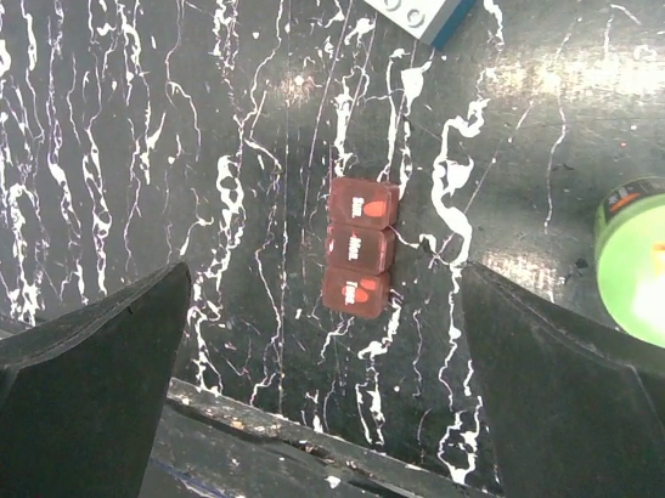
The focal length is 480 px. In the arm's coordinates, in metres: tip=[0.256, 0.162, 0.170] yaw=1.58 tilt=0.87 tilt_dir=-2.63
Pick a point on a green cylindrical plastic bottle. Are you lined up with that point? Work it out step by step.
Green cylindrical plastic bottle: at (655, 225)
Where the gripper would land if it went straight down: (455, 215)
Error right in the image ≈ 0.090 m
Error up in the image ≈ 0.016 m (as if seen from straight overhead; perspective puts the point's pixel below the landing spot)
Image right, in the arm's axes = (cos(yaw), sin(yaw)) = (cos(1.58), sin(1.58)) = (-0.009, 1.000)
Image up, in the arm's axes = (-sin(yaw), cos(yaw)) = (-1.000, -0.009)
Move = error right × image right + error up × image up = 0.090 × (-0.009, 1.000) + 0.016 × (-1.000, -0.009) = (-0.017, 0.090) m
New position = tip + move = (0.256, 0.162) + (-0.017, 0.090) = (0.239, 0.252) m
Length of the move = √((-0.017)² + 0.090²) = 0.092 m
Lined up (within 0.02 m)? 0.092 ≥ 0.02, so no
